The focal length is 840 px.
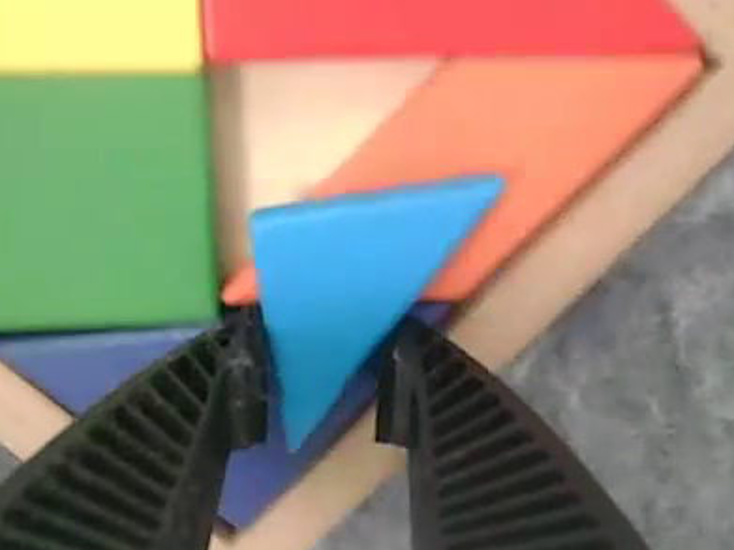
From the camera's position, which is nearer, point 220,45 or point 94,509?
point 94,509

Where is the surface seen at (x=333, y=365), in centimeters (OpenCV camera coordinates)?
(-0.5, 1.3, 12.2)

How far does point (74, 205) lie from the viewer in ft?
0.380

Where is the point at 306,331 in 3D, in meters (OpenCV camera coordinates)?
(-0.008, 0.008, 0.119)

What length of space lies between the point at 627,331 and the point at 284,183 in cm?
5.9

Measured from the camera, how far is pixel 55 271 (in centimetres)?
11.9

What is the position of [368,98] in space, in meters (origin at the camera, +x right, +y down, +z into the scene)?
(0.000, -0.026, 0.121)

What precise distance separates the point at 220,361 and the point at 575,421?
0.199ft

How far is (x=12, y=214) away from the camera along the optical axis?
116 millimetres

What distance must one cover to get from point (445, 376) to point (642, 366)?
4.2 cm

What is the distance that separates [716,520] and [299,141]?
0.095 meters

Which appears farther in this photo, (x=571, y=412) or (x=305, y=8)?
(x=571, y=412)

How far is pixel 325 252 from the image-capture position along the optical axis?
115 mm

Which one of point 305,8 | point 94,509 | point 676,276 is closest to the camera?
point 94,509

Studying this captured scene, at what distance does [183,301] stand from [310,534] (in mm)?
43

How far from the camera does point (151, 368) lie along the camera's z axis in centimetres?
10.9

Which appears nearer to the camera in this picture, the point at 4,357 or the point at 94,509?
the point at 94,509

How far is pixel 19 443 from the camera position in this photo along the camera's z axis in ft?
0.419

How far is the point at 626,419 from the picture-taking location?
0.141m

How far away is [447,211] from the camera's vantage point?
116 millimetres

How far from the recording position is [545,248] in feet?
0.409

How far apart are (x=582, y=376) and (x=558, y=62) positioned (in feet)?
0.168

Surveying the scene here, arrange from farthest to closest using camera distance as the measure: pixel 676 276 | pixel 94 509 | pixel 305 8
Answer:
pixel 676 276 > pixel 305 8 > pixel 94 509
